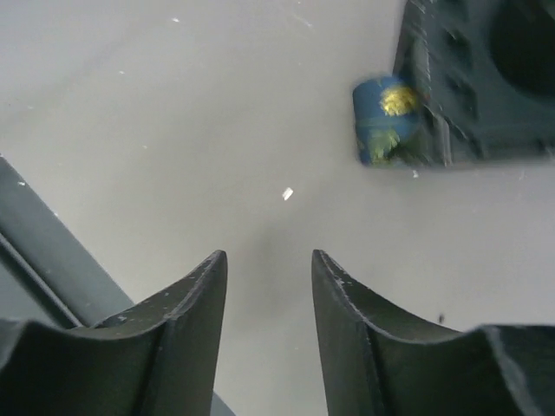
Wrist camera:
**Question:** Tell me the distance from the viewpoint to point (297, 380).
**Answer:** 0.213 m.

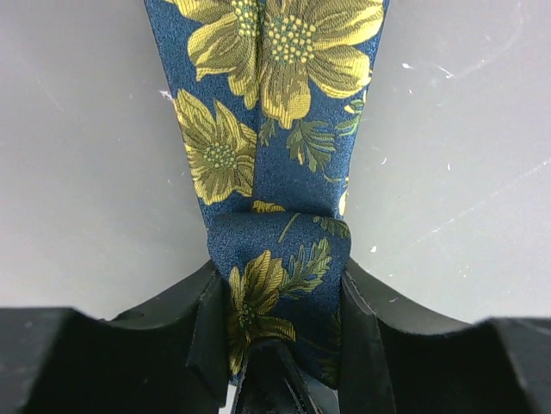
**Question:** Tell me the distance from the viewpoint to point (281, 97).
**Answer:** 0.097 m.

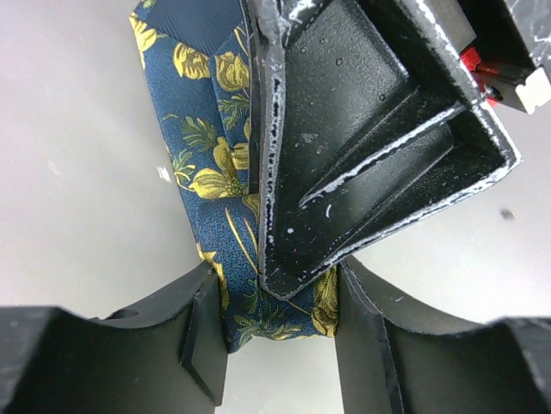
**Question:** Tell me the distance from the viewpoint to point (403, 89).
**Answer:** 0.080 m.

